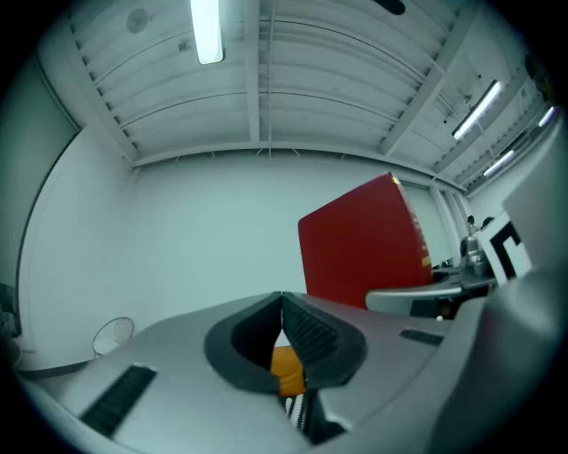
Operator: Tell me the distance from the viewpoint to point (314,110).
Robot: 1.23m
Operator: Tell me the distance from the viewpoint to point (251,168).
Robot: 1.50m
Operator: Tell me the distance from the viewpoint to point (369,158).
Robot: 1.80m
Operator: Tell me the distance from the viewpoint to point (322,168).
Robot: 1.59m
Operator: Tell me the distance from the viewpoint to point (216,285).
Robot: 1.04m
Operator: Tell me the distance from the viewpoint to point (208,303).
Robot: 0.97m
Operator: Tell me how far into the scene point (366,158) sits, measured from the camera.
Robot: 1.79m
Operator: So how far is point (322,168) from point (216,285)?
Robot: 1.74m
